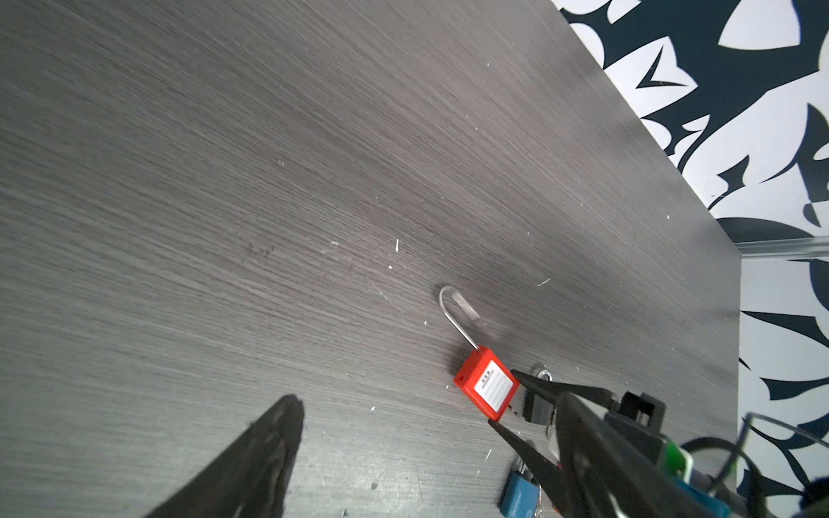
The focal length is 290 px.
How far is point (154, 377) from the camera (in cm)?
16.1
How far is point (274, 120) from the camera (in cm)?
20.3
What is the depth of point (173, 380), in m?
0.165
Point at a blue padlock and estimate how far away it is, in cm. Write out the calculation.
Pixel: (522, 493)
Endpoints: (506, 487), (539, 496)
Apparent span = √((539 - 506)² + (496 - 487)²) = 34 px
Real span ≈ 3.4 cm
Depth = focal length × real span / apparent span = 290 × 3.4 / 34 = 29.0 cm
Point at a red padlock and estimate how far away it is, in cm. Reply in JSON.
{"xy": [485, 380], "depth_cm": 24.2}
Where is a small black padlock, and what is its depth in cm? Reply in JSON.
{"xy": [542, 416], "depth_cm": 30.0}
